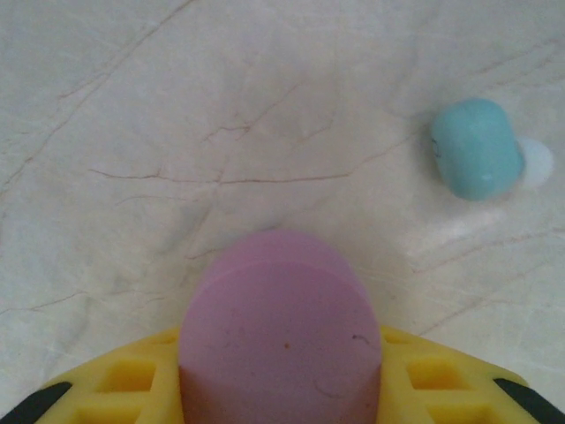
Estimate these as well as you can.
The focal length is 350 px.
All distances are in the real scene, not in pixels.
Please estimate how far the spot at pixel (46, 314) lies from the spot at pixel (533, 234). 12.9 centimetres
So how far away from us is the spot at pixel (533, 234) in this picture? 8.6 centimetres
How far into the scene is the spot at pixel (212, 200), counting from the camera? 8.4 centimetres
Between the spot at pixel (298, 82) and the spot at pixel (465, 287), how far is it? 6.7 centimetres
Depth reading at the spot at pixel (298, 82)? 7.7 centimetres
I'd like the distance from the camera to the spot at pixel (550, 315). 9.2 centimetres
